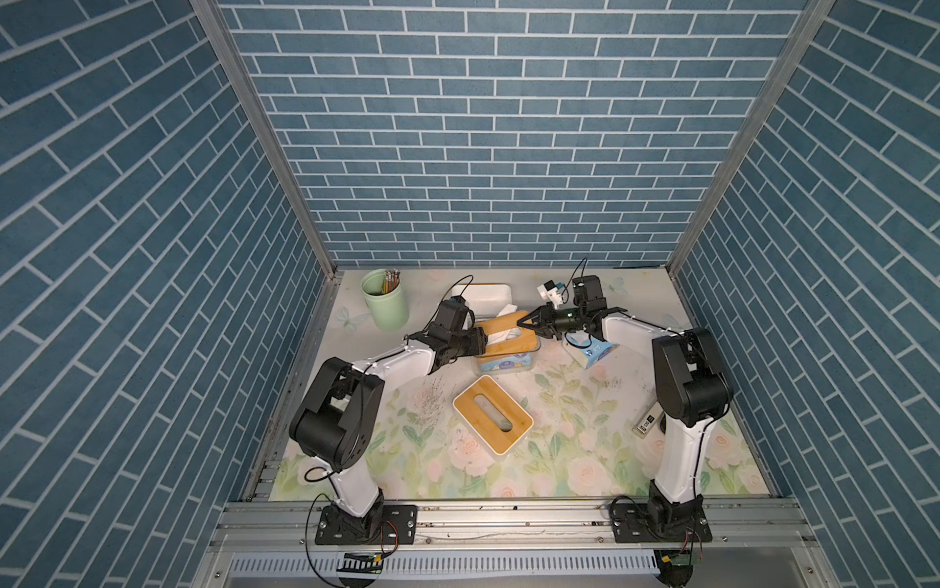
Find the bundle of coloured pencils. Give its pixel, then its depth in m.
(391, 277), 0.958 m
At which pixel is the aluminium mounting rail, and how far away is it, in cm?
(241, 527), 76.0 cm
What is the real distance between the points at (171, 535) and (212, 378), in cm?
27.6
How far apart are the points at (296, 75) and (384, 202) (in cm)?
35.5
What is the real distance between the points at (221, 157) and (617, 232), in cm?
106.2
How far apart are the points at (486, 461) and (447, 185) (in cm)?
73.3
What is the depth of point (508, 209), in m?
1.081
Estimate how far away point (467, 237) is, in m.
1.171
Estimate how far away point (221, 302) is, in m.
0.759
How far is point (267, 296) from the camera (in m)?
0.926
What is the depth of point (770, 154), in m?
0.850
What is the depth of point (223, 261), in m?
0.775
